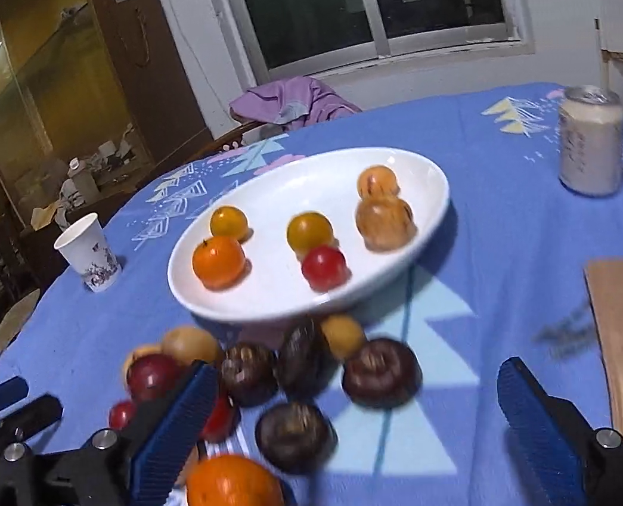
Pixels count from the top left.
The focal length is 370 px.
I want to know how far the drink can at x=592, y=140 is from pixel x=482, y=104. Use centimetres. Best guess: 30.9 cm.
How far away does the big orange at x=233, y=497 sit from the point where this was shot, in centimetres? Roughly 13.0 cm from the viewpoint.
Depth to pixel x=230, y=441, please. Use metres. Around 0.197 m.
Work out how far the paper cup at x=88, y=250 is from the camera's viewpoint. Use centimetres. That's 39.8 cm.
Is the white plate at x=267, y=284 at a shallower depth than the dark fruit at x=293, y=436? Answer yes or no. no
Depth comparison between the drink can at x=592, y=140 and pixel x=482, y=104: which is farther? Pixel x=482, y=104, by depth.
